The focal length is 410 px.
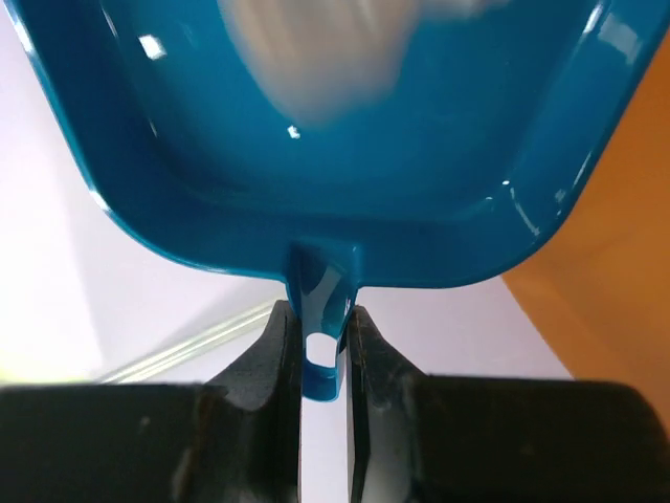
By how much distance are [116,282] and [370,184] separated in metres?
0.52

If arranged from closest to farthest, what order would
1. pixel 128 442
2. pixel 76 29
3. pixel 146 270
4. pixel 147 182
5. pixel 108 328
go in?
pixel 128 442 → pixel 76 29 → pixel 147 182 → pixel 146 270 → pixel 108 328

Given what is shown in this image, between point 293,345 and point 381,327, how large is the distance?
57.0 cm

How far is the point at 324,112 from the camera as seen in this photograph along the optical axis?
0.381ft

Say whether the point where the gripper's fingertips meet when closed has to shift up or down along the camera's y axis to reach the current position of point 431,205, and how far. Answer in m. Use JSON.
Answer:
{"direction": "up", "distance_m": 0.032}

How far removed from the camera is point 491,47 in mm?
99

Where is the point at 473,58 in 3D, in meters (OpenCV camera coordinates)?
(0.034, -0.049, 0.102)

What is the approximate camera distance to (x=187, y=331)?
2.213 ft

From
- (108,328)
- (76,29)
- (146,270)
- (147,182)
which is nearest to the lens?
(76,29)

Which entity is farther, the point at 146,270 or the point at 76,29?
the point at 146,270

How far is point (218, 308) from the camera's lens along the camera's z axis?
65.8 centimetres

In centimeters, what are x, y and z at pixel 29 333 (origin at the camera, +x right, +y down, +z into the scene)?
(-42.8, 11.2, 56.8)

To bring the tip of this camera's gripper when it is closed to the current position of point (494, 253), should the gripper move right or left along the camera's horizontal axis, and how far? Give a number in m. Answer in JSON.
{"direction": "right", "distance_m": 0.044}

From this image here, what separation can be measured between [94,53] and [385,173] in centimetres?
7.9

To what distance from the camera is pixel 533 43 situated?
0.09 meters

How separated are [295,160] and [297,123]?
0.036 ft

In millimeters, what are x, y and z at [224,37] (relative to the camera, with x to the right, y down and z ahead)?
(-29, -57, 107)

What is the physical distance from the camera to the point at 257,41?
4.24 inches

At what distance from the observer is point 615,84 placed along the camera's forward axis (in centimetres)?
8.0

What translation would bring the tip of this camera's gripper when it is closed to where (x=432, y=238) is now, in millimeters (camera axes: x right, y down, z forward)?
(31, -23, -33)

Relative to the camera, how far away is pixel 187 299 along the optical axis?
621 mm

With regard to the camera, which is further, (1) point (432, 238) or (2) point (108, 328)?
(2) point (108, 328)

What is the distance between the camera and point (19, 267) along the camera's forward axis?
486 millimetres

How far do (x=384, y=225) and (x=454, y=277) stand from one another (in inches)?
1.08

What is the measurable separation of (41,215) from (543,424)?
53.4 centimetres

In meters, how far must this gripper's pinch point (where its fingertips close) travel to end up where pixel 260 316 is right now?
0.55

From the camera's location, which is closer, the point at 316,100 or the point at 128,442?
the point at 128,442
